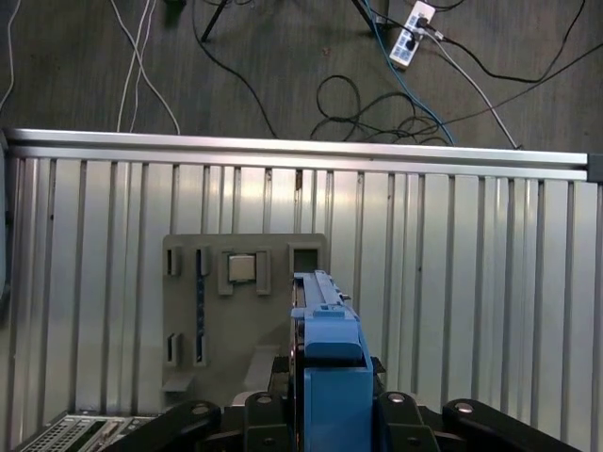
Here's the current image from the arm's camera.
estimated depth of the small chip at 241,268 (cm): 46.4
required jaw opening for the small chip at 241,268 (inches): 1.3
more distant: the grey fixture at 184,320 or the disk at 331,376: grey fixture
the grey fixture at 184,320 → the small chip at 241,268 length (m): 0.099
